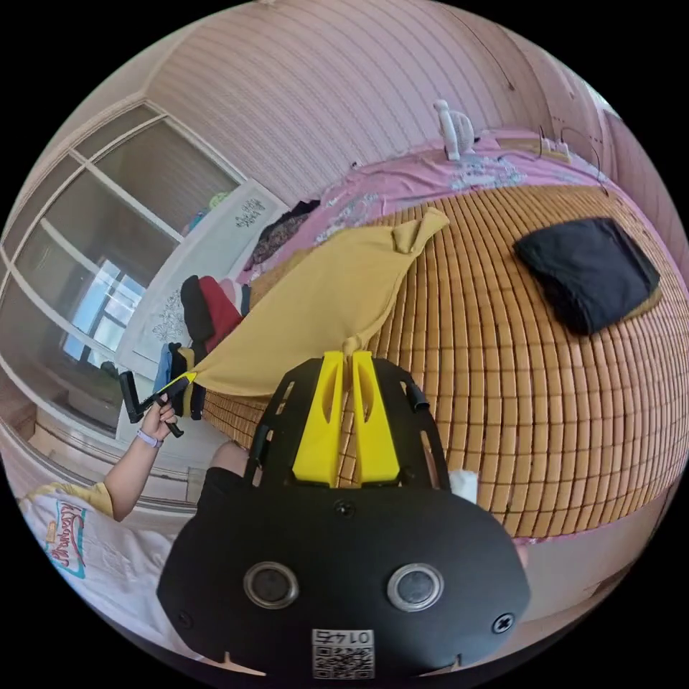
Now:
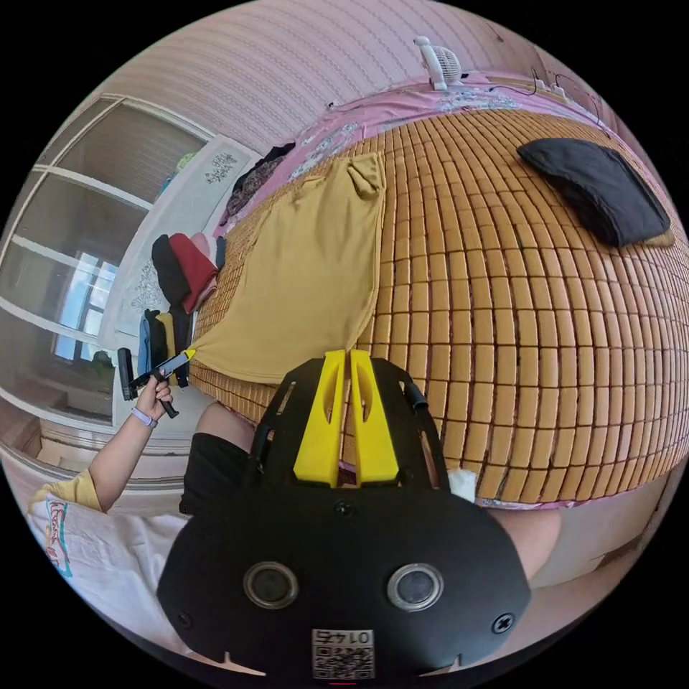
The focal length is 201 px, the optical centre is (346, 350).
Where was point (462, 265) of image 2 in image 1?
[451, 360]
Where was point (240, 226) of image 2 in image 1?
[264, 278]
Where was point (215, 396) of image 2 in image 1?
[232, 436]
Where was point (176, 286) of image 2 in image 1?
[202, 326]
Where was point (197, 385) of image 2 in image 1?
[211, 421]
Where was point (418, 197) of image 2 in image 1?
[424, 293]
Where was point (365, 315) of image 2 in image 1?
hidden
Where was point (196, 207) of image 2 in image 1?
[224, 248]
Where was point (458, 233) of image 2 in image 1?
[451, 332]
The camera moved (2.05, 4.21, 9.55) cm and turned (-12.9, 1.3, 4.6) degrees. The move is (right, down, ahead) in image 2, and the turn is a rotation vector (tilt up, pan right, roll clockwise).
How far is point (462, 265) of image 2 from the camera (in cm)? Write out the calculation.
Match in image 1: (451, 360)
Lens distortion: too large to triangulate
Depth ≈ 22.4 cm
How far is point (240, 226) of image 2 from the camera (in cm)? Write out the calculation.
Match in image 1: (264, 278)
Lens distortion: too large to triangulate
Depth ≈ 85.9 cm
